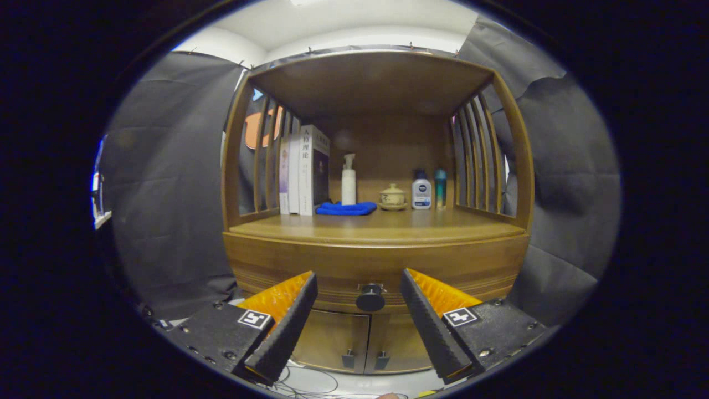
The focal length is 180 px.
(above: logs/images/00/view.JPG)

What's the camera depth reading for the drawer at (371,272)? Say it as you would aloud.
Two hundred twenty-six millimetres
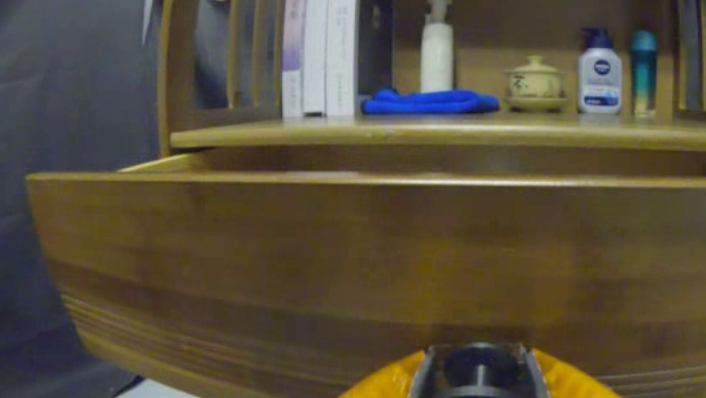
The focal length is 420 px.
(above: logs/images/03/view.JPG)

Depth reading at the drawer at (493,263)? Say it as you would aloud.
One hundred thirty-one millimetres
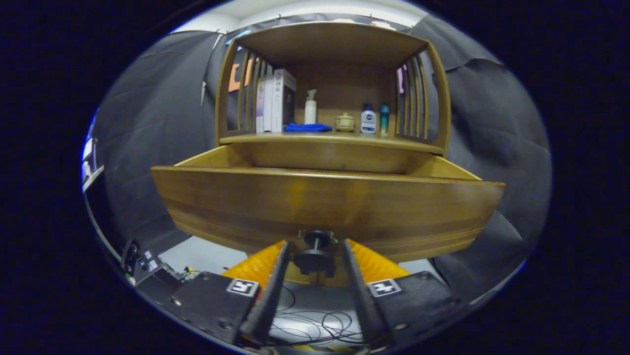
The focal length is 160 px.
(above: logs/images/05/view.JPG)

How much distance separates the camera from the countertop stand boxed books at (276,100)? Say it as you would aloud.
Four hundred forty-five millimetres
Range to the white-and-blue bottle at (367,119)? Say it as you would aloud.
Five hundred fifty millimetres
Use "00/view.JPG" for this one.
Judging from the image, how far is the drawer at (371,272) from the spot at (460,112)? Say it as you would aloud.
Five hundred forty-eight millimetres
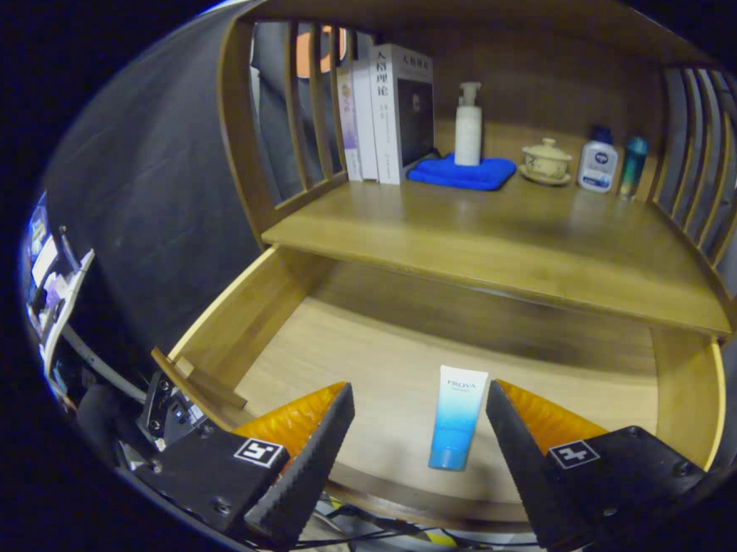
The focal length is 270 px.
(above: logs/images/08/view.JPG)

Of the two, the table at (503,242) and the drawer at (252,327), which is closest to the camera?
The table
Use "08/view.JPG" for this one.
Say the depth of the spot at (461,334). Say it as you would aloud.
Two hundred eighty-two millimetres
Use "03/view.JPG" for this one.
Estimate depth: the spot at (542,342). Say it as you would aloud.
One hundred thirty-two millimetres
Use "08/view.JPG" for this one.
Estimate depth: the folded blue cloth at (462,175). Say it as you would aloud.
Three hundred forty-three millimetres
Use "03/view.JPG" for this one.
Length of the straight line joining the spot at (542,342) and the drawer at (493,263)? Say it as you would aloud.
Forty-one millimetres
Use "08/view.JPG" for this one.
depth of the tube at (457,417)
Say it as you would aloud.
One hundred ninety-four millimetres
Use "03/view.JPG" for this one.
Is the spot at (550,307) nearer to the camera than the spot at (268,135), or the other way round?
The spot at (550,307)
